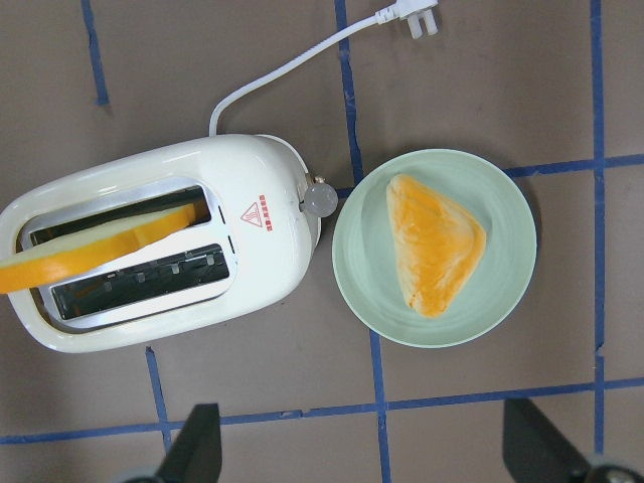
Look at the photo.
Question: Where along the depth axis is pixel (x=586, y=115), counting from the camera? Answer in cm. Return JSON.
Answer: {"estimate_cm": 44.8}

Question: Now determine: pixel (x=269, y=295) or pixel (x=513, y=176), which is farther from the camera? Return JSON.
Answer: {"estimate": "pixel (x=513, y=176)"}

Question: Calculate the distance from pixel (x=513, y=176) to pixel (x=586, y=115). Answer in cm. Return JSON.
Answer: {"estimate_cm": 8.8}

